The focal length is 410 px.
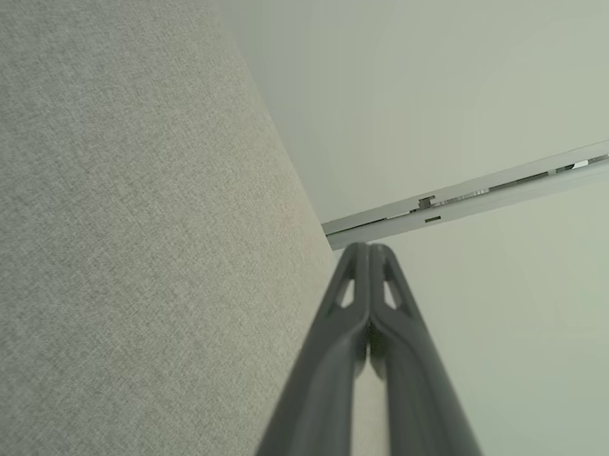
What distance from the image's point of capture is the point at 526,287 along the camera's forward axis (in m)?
0.85

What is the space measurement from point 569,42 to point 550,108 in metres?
0.11

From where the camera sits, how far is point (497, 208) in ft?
2.61

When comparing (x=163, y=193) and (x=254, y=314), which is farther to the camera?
(x=254, y=314)

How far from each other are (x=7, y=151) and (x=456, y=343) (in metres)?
0.99

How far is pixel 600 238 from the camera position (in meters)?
0.76

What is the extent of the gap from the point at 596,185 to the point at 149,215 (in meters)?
0.81

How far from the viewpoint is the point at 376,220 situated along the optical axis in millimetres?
879

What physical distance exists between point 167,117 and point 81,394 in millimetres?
169

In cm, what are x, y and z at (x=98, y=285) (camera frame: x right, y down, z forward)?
(-9.3, 2.6, 19.6)

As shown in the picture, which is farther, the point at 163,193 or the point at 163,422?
the point at 163,193

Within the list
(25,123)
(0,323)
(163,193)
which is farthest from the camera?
(163,193)

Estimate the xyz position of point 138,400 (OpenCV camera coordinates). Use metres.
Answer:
(-0.078, 0.082, 0.199)

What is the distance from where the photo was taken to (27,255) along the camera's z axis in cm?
17.2

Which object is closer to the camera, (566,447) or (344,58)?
(344,58)

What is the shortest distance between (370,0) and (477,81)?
0.24 meters

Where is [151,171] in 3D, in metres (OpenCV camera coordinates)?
(-0.086, -0.032, 0.244)

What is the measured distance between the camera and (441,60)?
710 millimetres

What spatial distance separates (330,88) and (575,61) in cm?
43.5

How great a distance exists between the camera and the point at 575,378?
91.6 cm

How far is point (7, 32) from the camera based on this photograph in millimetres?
188

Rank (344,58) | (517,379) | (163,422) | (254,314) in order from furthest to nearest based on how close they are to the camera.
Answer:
(517,379)
(344,58)
(254,314)
(163,422)

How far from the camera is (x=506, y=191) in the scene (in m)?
0.77
